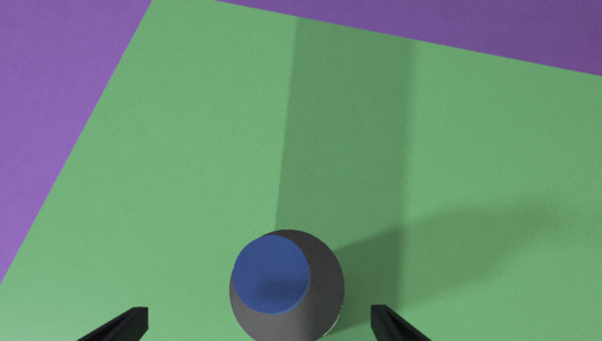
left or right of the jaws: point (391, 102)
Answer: right
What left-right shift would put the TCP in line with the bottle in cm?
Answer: 0.7 centimeters to the right
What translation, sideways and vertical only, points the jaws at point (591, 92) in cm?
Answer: 28.6 centimeters to the right, 10.7 centimeters up
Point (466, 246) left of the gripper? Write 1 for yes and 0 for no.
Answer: 0
